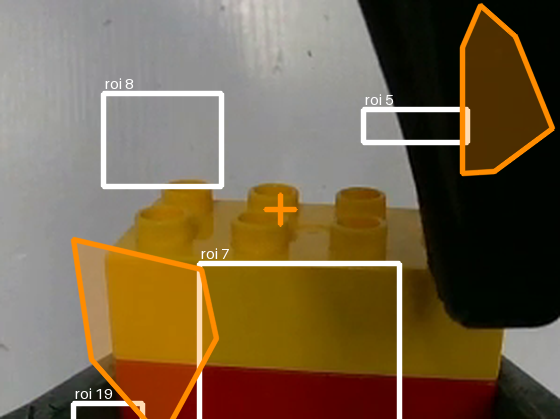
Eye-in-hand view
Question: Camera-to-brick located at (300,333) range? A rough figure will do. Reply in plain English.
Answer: 12 cm or so.

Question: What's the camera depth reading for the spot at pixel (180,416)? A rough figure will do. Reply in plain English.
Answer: Around 13 cm.

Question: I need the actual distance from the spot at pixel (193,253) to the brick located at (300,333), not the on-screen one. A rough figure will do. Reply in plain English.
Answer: Estimated: 2 cm.

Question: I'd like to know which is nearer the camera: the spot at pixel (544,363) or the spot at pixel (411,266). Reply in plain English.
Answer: the spot at pixel (411,266)

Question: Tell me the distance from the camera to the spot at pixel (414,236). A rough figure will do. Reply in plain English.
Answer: 12 cm or so.

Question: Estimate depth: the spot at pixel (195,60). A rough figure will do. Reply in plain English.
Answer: The spot at pixel (195,60) sits about 34 cm away.

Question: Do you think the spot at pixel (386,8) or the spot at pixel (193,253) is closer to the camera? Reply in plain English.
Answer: The spot at pixel (386,8) is in front.

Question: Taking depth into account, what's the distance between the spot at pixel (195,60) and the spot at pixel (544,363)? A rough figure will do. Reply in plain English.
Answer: That's roughly 23 cm.

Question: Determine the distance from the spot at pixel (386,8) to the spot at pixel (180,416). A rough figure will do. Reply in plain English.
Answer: Estimated: 9 cm.

